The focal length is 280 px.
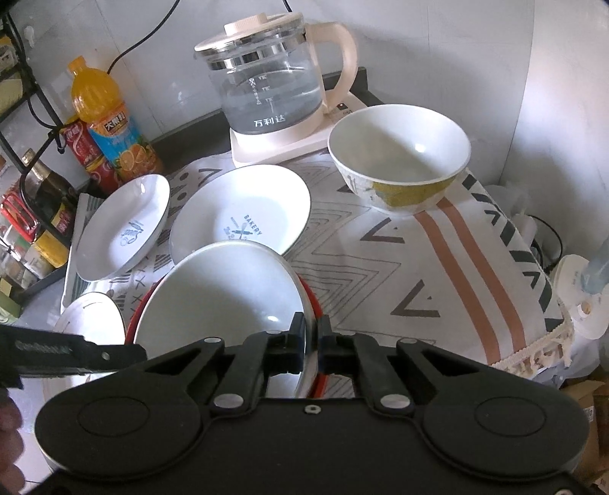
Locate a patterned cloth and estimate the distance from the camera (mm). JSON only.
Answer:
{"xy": [419, 267], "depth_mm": 257}

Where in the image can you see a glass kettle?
(267, 84)

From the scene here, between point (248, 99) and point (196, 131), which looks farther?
point (196, 131)

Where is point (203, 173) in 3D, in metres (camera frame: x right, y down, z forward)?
(-0.167, -0.119, 0.401)

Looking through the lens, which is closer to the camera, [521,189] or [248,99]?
[248,99]

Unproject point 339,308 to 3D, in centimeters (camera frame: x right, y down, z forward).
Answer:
(2.5, 5.1, 25.0)

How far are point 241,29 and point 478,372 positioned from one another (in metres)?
0.395

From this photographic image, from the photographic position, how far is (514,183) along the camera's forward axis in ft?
2.555

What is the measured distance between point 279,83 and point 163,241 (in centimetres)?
25.5

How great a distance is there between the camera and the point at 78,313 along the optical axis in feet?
0.932

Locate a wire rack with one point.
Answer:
(23, 114)

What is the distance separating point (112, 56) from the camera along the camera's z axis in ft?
0.977

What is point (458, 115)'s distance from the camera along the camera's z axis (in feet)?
1.994

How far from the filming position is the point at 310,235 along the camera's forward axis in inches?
11.87

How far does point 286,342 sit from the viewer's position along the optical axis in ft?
0.320

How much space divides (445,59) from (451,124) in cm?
38.4

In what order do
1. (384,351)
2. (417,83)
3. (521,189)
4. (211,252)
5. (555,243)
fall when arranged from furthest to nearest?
(521,189) > (555,243) > (417,83) > (211,252) > (384,351)

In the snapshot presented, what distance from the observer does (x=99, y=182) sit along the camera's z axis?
0.404 metres

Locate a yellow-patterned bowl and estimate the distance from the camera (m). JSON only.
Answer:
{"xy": [400, 156], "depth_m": 0.334}

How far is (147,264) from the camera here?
1.086ft

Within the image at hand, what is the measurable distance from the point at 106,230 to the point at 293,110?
35.4 cm
